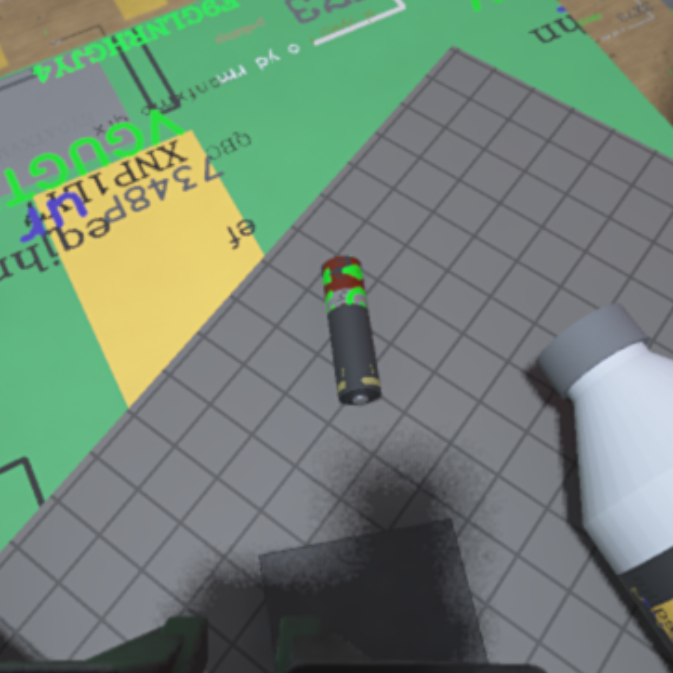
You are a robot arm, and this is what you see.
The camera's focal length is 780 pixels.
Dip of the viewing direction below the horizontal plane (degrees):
64
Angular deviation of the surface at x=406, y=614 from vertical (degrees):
90
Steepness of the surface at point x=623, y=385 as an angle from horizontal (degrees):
38
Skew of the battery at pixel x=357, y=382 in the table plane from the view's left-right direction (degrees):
83
